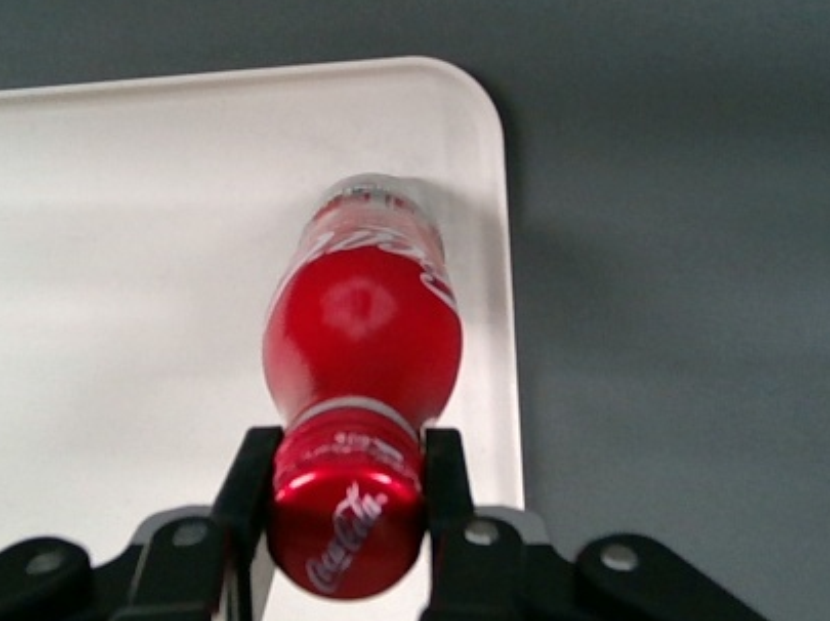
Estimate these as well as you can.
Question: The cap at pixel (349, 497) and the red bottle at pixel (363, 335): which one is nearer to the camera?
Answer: The cap.

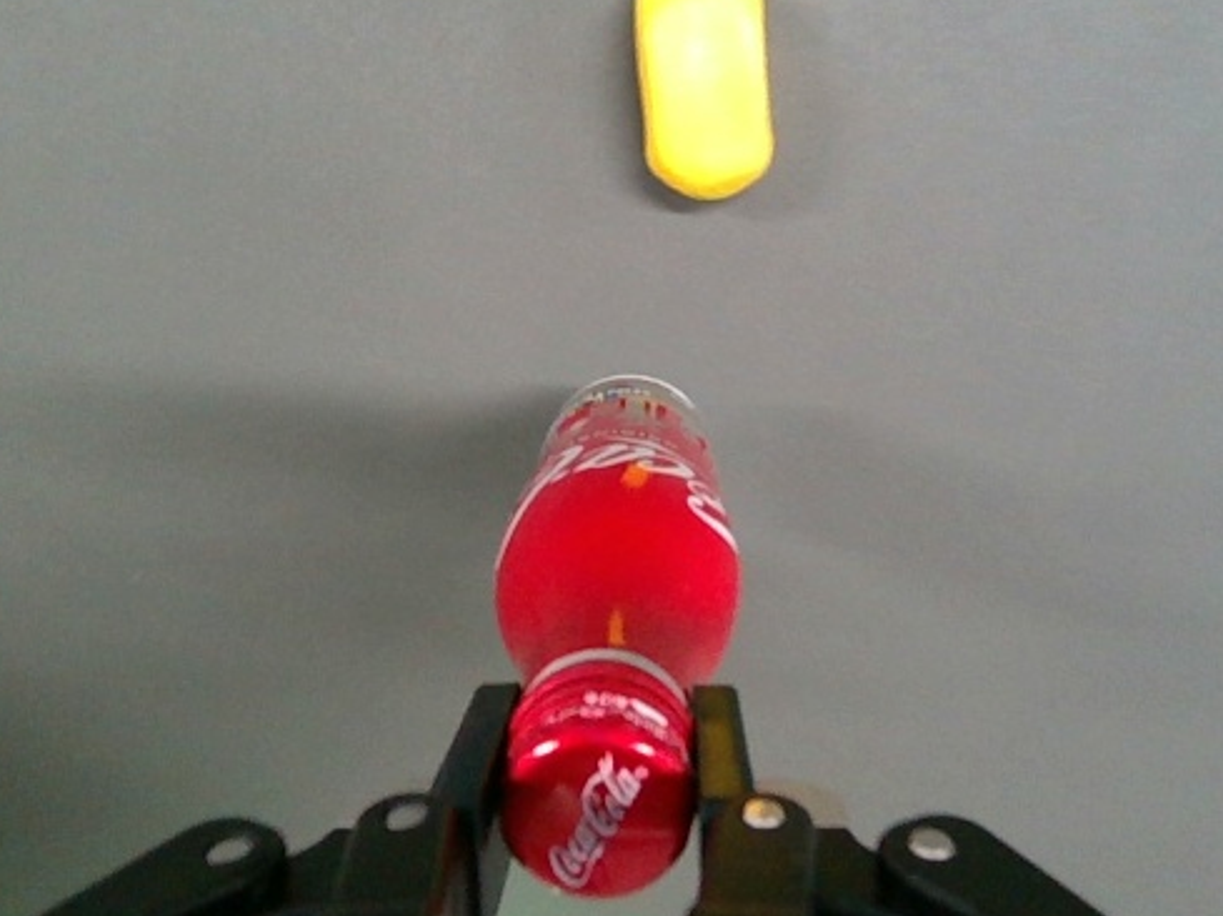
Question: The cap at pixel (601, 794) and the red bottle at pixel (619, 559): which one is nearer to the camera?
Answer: The cap.

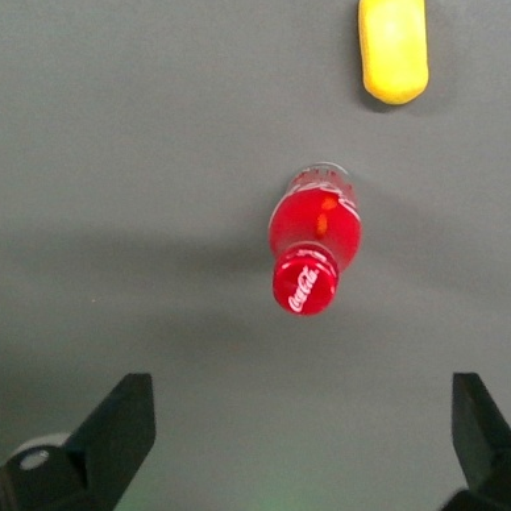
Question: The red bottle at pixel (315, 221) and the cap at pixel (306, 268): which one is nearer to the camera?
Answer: The cap.

